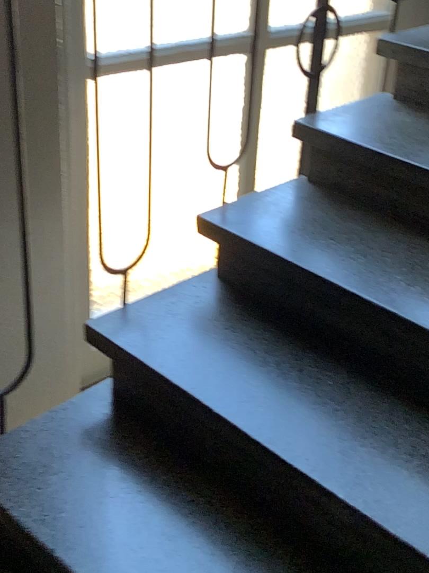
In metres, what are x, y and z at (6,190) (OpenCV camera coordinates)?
(-0.46, -0.22, 1.88)

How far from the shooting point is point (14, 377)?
213cm

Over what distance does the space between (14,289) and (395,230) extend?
899 millimetres

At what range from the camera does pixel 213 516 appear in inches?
60.2

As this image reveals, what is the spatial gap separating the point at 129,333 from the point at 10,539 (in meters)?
0.44

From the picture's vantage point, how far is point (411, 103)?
2.09 metres

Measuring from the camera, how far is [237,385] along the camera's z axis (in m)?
1.61

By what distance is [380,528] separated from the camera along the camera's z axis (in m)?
1.34

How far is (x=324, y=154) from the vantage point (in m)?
1.95

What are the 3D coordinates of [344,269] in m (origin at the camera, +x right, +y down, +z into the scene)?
(0.26, -0.03, 1.67)

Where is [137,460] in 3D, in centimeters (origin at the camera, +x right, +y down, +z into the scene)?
(-14, 33, 164)

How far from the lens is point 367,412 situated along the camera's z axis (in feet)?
5.08

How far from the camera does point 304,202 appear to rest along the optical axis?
1.95m

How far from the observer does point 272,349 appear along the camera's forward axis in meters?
1.71
